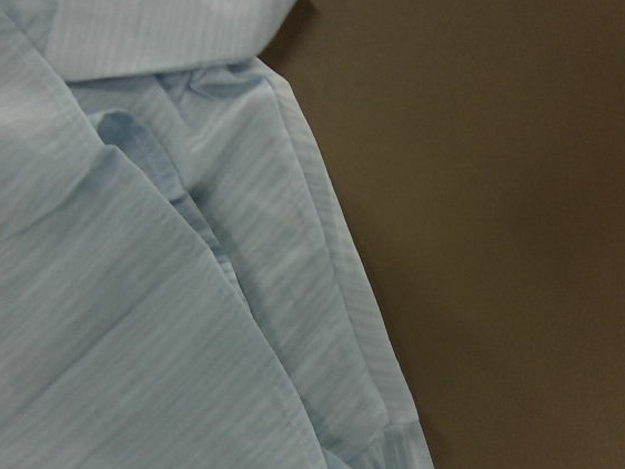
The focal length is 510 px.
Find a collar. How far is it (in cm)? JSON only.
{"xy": [180, 7], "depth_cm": 21.8}
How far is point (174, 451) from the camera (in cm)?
20.1
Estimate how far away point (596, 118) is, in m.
0.201
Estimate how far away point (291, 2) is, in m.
0.210
